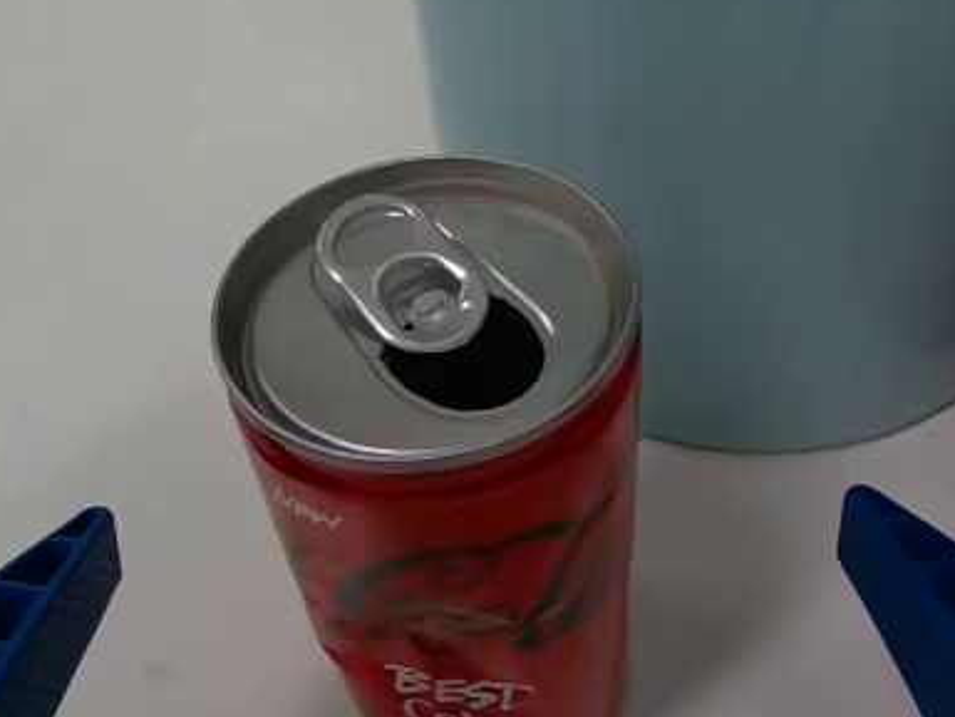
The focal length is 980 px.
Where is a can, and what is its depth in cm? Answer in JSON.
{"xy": [440, 418], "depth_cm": 10.8}
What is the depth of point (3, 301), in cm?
28.1
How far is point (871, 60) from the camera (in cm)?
15.1
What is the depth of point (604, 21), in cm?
15.7
